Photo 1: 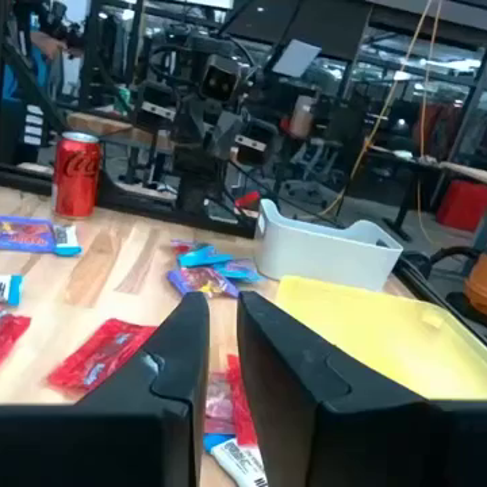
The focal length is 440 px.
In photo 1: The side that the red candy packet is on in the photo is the left.
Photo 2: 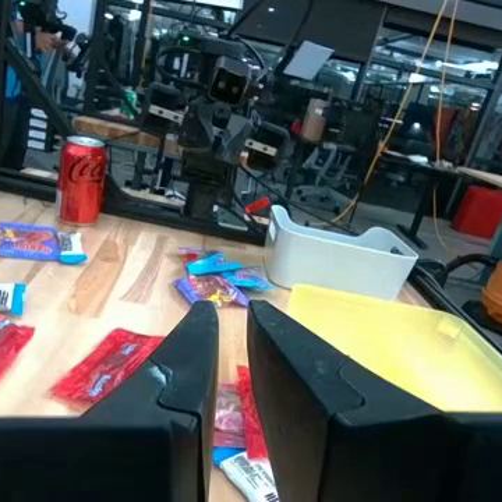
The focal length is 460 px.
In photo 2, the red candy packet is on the left.
